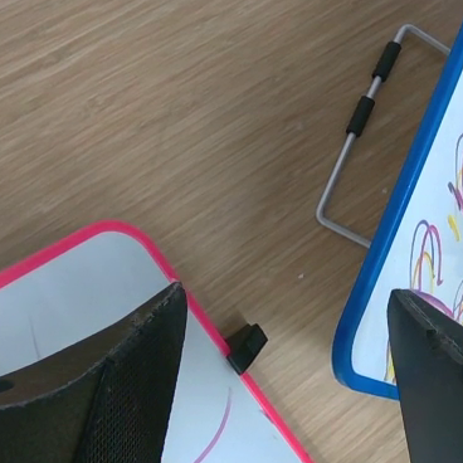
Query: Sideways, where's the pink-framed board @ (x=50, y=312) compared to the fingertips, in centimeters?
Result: 11 centimeters to the left
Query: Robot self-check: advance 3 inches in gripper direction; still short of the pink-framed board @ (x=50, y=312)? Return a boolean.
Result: false
